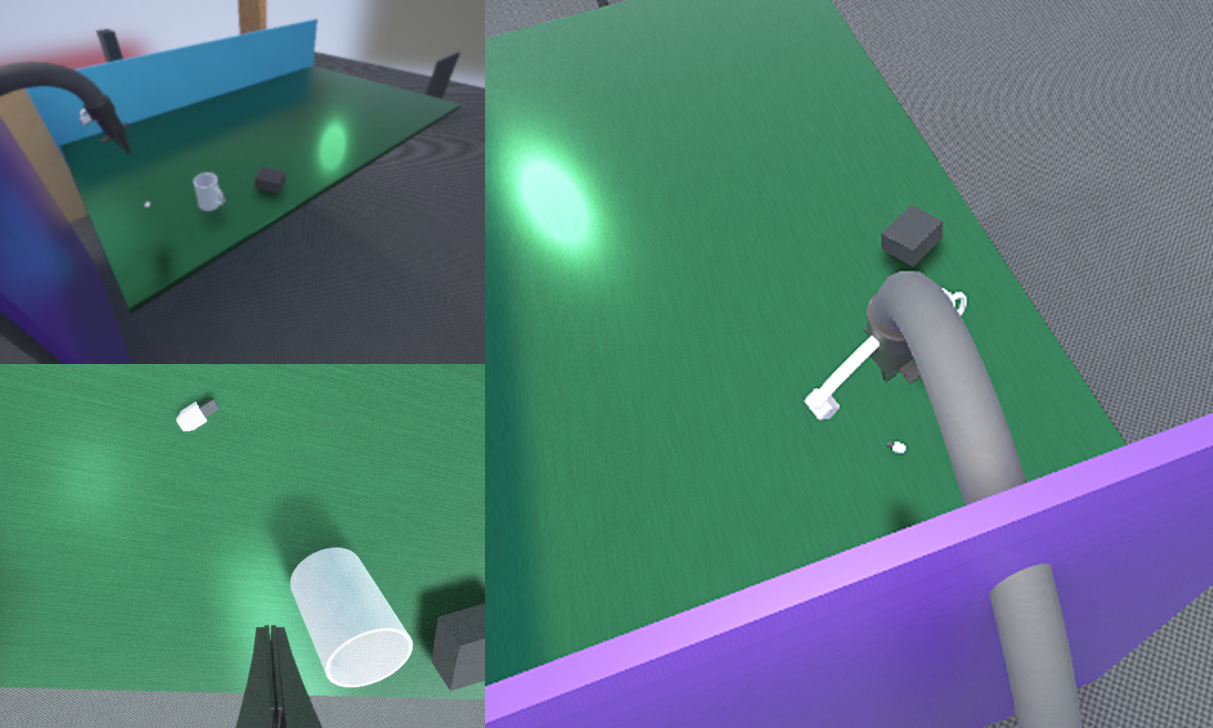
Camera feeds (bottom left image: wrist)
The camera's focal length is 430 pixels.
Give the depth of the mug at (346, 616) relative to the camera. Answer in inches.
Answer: 13.9
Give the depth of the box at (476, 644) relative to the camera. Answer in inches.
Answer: 19.2
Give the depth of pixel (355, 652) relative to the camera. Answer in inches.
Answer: 16.0
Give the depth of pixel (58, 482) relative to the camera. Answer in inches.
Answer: 12.7
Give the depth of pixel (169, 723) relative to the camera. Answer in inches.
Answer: 81.9
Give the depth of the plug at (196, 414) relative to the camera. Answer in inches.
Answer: 11.8
